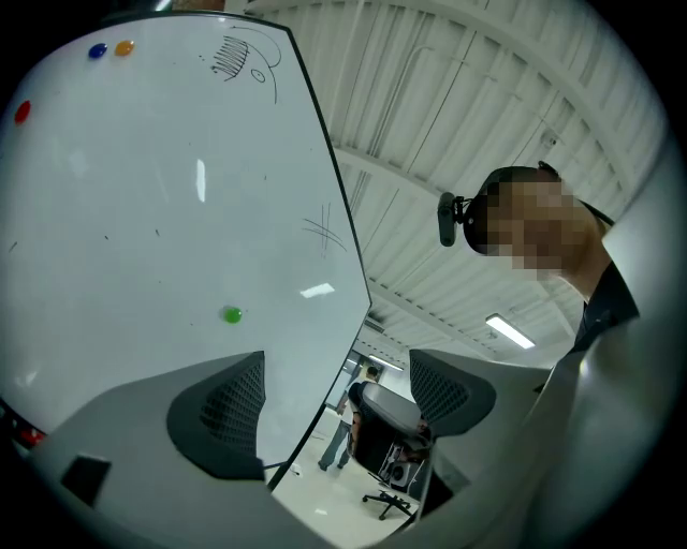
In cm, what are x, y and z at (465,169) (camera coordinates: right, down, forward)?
(110.5, -93.8, 110.8)

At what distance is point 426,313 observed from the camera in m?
2.560

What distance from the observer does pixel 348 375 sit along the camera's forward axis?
11.832 ft

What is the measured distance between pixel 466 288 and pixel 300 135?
2488mm

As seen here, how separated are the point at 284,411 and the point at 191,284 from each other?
1.431 feet

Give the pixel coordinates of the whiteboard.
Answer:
(141, 213)

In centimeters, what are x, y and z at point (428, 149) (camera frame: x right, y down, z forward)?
(77.3, -111.9, 114.7)

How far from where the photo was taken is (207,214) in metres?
0.198

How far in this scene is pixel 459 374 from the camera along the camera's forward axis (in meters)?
0.048

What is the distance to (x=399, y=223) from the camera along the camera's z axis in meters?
1.768

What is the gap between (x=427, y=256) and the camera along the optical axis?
189.6cm

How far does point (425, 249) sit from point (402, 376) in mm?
3464

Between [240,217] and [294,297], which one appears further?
[294,297]

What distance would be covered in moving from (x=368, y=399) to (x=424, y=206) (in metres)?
1.803

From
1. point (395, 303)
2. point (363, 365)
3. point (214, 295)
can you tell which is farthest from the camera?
point (363, 365)

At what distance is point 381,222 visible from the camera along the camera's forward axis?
73.18 inches

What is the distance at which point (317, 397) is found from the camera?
524mm

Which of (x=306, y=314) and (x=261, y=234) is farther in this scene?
(x=306, y=314)

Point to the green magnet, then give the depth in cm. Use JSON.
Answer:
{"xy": [232, 314], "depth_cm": 25.2}
